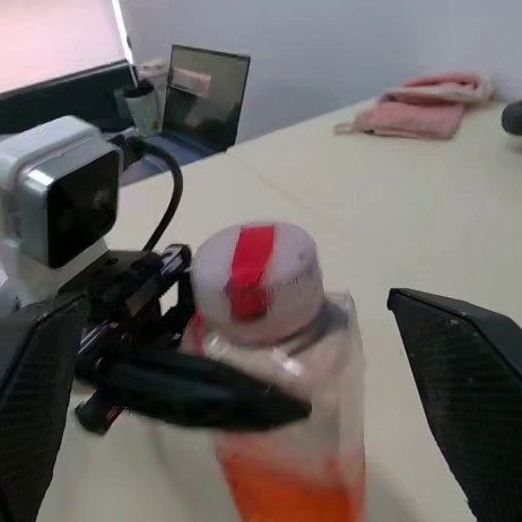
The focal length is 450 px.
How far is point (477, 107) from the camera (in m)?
0.641
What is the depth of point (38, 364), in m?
0.074
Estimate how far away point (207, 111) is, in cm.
102.2
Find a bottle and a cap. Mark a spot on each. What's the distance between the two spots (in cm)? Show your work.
Bottle: at (267, 320), depth ≈ 12.1 cm
Cap: at (254, 273), depth ≈ 11.7 cm
Difference in the image plane ≈ 1.3 cm
Depth difference = 12.1 − 11.7 = 0.4 cm
Straight-line distance = √(difference in the image plane² + depth difference²) = √(1.3² + 0.4²) = 1.4 cm
